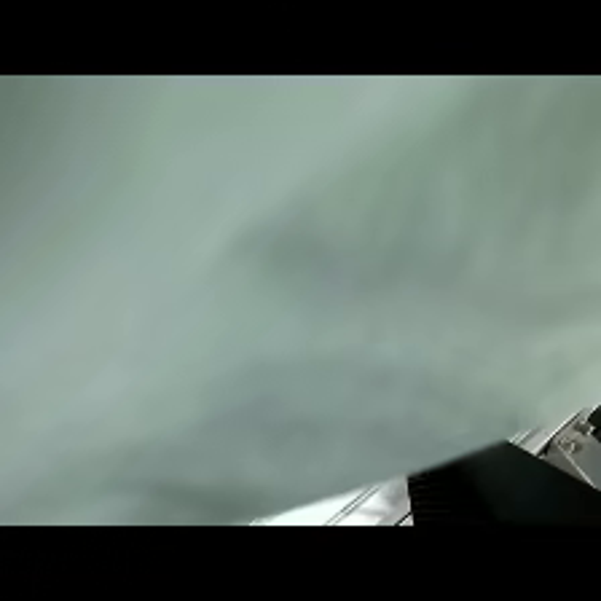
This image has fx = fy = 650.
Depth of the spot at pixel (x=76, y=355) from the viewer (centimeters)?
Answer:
16.9cm
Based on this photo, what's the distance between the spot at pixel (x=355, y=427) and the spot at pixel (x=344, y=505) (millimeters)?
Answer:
55mm
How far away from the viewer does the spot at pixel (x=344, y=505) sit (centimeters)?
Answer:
30.8cm
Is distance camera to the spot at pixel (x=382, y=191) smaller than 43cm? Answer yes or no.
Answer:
yes
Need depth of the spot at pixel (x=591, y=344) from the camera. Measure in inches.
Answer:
14.6in
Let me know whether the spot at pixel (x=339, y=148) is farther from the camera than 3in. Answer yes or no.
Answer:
yes
